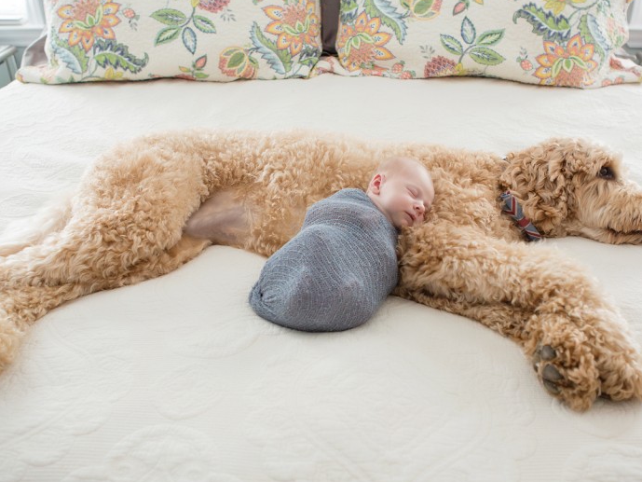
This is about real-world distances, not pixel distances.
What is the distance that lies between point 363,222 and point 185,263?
17.7 inches

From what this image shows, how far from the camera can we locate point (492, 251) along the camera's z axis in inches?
45.9

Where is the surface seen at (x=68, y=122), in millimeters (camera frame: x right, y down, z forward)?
(-839, -394, 1909)

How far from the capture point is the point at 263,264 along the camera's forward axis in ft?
4.35

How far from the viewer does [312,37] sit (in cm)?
225

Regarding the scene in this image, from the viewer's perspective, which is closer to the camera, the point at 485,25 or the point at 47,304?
the point at 47,304

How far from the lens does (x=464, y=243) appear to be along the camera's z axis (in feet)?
3.89

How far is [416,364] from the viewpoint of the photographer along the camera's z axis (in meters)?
0.97

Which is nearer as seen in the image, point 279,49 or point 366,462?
point 366,462

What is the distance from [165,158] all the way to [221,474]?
82 cm

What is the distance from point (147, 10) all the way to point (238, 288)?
139cm

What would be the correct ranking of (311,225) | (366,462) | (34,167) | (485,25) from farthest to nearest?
(485,25)
(34,167)
(311,225)
(366,462)

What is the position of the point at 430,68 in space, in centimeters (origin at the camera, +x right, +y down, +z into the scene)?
(42, -66, 213)

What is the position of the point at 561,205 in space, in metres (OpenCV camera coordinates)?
(0.58, -0.09, 1.34)

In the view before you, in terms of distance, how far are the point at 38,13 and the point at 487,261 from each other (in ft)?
9.50

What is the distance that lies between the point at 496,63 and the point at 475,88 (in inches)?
4.6

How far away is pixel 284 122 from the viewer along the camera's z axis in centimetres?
184

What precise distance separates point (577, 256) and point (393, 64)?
3.90 feet

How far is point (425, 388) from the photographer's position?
3.00 ft

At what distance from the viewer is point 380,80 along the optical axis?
2.16 meters

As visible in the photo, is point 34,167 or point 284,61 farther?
point 284,61

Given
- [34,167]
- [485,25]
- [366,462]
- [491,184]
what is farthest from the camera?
[485,25]

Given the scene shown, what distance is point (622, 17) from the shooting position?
2115mm
